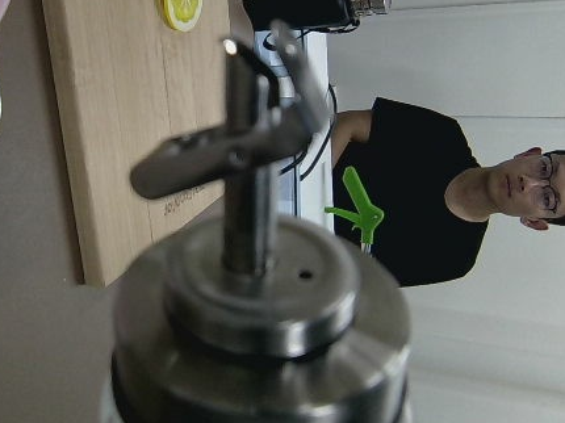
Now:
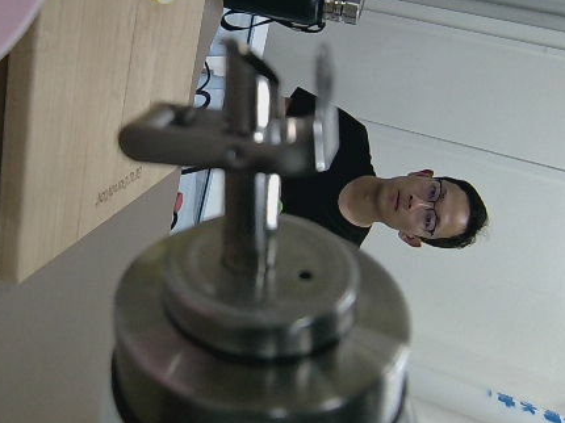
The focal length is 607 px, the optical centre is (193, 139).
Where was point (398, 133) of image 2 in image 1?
[497, 121]
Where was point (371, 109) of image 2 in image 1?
[463, 104]
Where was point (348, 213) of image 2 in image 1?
[461, 211]
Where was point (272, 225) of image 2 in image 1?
moved
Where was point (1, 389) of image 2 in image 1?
hidden
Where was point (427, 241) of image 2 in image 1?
[553, 221]
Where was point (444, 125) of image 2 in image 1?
[548, 101]
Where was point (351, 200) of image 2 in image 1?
[460, 197]
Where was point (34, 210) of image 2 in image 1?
[106, 221]
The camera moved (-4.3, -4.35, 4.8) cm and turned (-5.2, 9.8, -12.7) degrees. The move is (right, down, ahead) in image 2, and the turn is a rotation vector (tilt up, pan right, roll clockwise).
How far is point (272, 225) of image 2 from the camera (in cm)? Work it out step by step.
Match in image 1: it moved, so can't triangulate
Depth ≈ 17.9 cm
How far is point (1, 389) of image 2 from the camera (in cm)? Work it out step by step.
Match in image 1: hidden, so can't triangulate
Depth ≈ 40.0 cm
